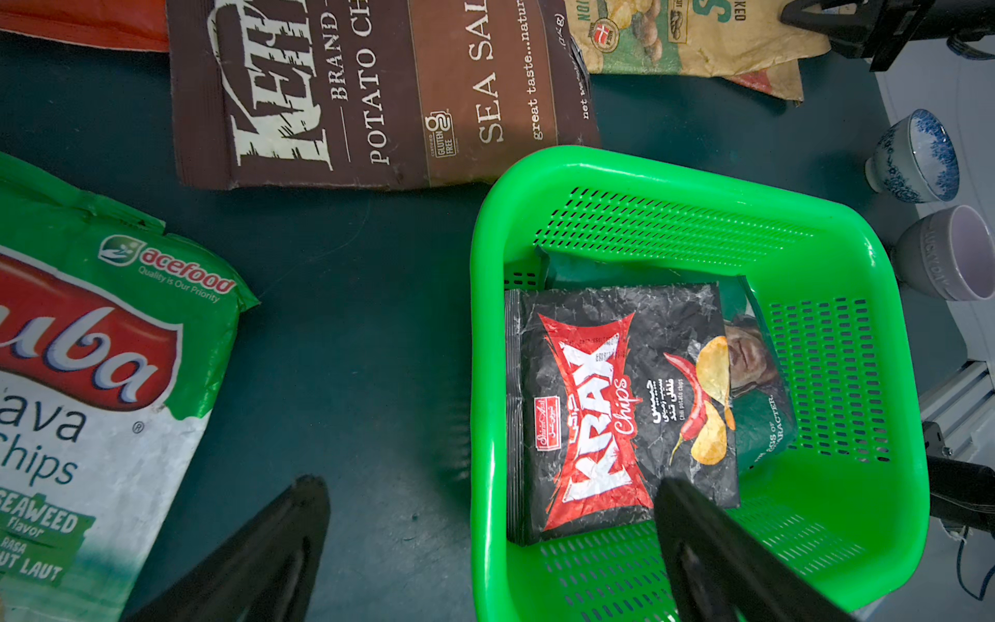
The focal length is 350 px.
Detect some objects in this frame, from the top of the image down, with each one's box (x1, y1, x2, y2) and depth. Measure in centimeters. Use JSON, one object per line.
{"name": "beige snack bag", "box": [566, 0, 830, 77], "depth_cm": 34.7}
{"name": "green plastic basket", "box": [471, 147, 929, 622], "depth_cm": 28.6}
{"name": "green chips bag", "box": [540, 251, 798, 473], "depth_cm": 29.4}
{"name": "black chips bag", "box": [506, 284, 739, 545], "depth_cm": 24.6}

